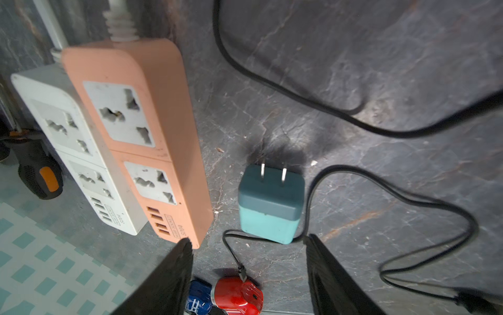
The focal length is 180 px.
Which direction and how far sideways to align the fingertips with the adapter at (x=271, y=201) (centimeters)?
Right 1.4 cm
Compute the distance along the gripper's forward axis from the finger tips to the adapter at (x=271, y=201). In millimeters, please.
20 mm
